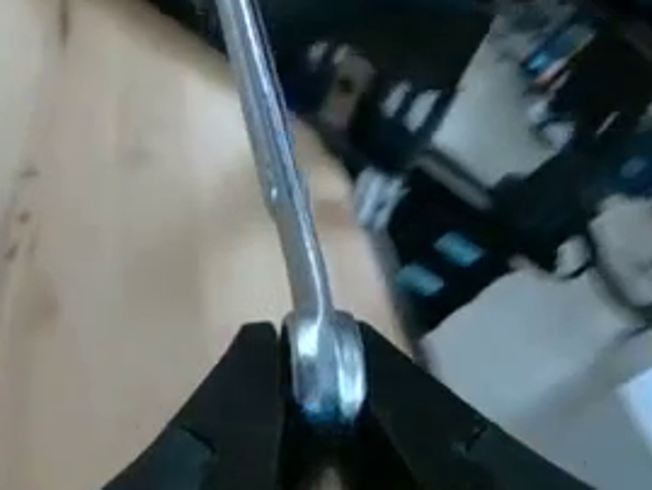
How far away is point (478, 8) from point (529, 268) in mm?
555

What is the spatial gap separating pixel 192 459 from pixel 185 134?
0.37 meters

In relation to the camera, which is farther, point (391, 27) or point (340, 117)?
point (340, 117)

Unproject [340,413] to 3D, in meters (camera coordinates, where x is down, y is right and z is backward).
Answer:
(0.018, 0.001, -0.086)

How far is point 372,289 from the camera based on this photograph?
0.46 m

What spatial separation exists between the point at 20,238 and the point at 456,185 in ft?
1.51

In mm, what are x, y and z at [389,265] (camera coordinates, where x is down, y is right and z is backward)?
(13, 38, -498)

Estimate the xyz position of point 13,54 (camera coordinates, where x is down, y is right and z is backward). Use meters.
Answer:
(-0.087, -0.144, -0.345)

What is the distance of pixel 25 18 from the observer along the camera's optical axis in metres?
0.37

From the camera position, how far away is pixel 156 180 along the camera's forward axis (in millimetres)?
364

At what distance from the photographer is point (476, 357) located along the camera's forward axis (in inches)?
93.97

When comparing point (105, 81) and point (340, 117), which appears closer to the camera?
point (340, 117)

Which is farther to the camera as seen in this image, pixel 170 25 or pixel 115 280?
pixel 170 25

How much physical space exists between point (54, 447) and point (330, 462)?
16.1 centimetres

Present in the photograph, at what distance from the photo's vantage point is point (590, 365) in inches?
122.11

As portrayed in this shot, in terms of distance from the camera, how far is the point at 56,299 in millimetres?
265

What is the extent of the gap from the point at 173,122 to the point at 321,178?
0.13 m

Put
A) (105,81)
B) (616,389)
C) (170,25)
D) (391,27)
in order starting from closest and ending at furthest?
1. (391,27)
2. (105,81)
3. (170,25)
4. (616,389)

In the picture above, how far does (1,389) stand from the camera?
22.3 cm

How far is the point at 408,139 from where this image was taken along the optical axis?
24.1 cm

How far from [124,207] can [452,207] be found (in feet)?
1.27

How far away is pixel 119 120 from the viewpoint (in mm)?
377

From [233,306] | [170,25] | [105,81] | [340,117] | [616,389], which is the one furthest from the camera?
[616,389]
